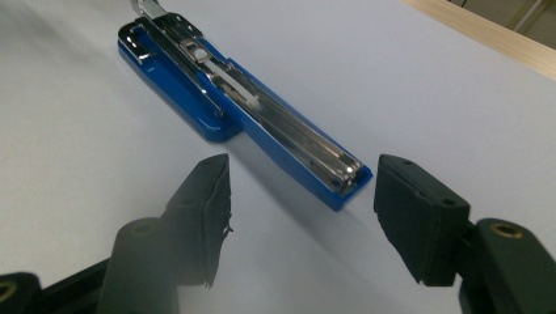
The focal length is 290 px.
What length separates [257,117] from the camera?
151 mm

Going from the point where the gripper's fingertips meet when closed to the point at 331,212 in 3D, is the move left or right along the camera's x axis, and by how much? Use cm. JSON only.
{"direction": "right", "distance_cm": 2.1}

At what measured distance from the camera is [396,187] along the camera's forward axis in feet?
0.28

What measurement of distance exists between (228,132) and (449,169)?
14.1cm

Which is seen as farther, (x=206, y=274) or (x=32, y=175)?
(x=32, y=175)

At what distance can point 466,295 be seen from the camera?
0.07 meters

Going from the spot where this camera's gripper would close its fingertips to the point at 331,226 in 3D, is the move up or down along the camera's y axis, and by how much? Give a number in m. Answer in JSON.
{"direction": "down", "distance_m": 0.031}

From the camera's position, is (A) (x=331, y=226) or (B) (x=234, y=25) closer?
(A) (x=331, y=226)

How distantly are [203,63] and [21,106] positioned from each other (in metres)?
0.13

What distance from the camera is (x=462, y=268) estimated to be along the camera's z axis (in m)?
0.07

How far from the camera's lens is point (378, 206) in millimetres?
97

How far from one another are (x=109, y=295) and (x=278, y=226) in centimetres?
10.5

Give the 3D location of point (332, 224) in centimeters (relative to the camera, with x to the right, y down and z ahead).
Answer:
(2.9, 3.6, 15.3)

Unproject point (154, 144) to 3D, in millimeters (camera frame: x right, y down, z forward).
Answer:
(-76, -7, 176)

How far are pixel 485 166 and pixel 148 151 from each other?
0.699 feet

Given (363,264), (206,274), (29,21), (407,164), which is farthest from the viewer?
(29,21)

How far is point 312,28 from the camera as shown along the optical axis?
10.34 inches

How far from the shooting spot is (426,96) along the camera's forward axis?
0.22 m

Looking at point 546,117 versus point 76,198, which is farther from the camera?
point 546,117

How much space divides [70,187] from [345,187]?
0.15 m

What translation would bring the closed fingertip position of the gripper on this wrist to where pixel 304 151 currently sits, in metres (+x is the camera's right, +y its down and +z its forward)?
(0.004, -0.009, 0.022)

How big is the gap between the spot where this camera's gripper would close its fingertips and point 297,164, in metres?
0.02

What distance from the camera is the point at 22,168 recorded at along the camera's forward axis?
0.16 metres

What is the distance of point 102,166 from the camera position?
0.538 feet

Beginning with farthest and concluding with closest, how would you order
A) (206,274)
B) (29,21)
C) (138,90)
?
(29,21)
(138,90)
(206,274)

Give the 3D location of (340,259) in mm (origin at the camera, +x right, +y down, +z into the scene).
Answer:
(31, 52, 142)

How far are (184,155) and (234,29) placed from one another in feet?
0.46
